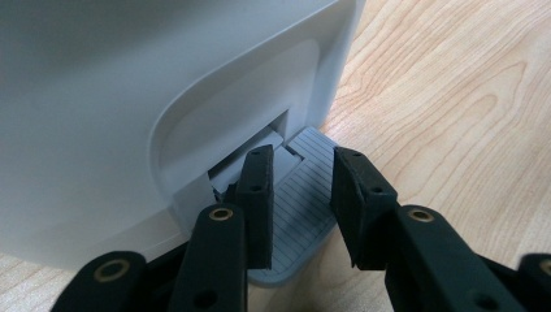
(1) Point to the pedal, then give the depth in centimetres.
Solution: x=306, y=208, 9.8 cm
